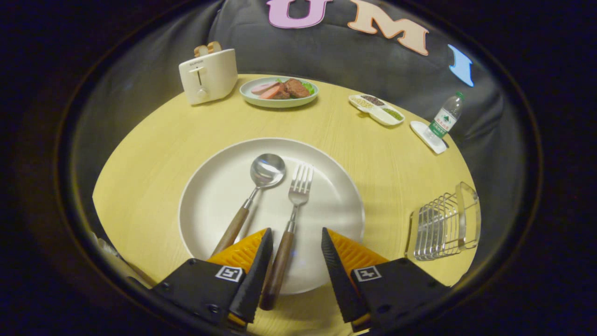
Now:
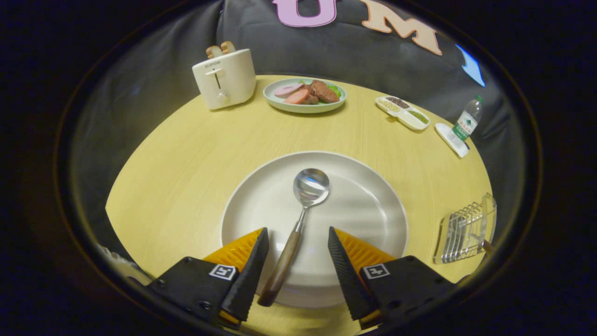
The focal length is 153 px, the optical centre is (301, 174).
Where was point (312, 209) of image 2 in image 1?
[266, 191]
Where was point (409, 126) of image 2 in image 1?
[380, 121]
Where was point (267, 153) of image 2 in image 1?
[234, 142]
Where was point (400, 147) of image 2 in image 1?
[368, 140]
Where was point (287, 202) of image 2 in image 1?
[242, 183]
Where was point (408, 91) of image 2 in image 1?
[386, 90]
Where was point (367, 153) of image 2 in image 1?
[330, 144]
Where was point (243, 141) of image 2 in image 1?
[214, 132]
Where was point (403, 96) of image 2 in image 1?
[379, 95]
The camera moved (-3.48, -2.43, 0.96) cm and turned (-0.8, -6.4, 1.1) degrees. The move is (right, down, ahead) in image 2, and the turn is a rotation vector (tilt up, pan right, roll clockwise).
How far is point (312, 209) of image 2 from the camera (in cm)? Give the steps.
In image 1: (266, 191)
Lens distortion: too large to triangulate
Depth by eye ≈ 17.9 cm
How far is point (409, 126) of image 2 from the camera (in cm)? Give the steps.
In image 1: (380, 121)
Lens distortion: too large to triangulate
Depth by eye ≈ 30.1 cm
